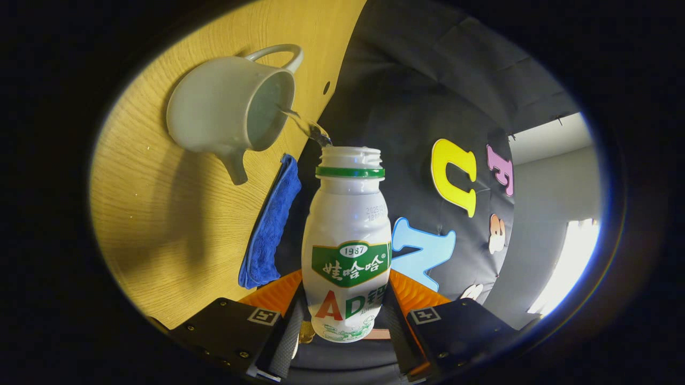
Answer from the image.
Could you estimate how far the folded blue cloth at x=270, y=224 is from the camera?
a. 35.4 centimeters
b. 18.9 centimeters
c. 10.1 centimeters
a.
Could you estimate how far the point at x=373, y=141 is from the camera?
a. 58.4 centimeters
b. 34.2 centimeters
a.
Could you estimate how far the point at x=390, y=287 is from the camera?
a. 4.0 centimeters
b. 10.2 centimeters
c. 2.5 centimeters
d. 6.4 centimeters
b.
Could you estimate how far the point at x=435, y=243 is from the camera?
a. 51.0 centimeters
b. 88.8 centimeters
a.
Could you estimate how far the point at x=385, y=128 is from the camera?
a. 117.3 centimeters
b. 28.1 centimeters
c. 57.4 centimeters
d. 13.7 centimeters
c.
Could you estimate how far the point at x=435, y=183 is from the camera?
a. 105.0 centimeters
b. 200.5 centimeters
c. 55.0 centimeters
c.
